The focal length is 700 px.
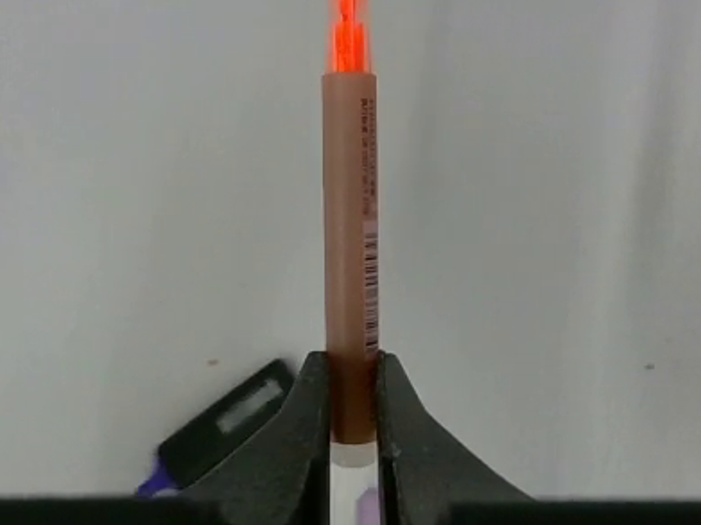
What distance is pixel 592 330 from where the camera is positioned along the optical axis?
0.28 m

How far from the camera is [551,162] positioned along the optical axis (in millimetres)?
301

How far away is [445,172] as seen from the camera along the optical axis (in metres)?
0.32

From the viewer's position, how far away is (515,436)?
28.9 centimetres

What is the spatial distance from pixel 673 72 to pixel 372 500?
22.3cm

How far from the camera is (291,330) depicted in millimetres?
329

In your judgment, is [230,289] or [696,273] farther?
[230,289]

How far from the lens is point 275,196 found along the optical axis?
0.34 metres

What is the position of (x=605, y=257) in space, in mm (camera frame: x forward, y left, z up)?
(288, -105, 2)

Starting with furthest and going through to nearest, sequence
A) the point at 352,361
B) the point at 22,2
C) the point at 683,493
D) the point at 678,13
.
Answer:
the point at 22,2 → the point at 678,13 → the point at 683,493 → the point at 352,361

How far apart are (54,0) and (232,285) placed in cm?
21.0

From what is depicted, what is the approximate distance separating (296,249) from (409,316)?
6.4 centimetres

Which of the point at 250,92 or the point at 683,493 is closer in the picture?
the point at 683,493

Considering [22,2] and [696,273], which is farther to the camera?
[22,2]

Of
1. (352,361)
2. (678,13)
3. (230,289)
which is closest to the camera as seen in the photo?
(352,361)

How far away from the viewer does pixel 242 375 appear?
0.33 m

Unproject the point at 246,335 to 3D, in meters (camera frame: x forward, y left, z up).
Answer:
(0.336, 0.050, -0.035)

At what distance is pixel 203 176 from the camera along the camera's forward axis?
0.36m

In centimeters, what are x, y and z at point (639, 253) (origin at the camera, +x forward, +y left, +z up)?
(28.3, -11.8, 0.4)

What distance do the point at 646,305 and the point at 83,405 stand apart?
0.28 metres

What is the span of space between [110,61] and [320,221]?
0.16 m

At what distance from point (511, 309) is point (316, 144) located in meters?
0.12

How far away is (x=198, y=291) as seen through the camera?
1.143 feet
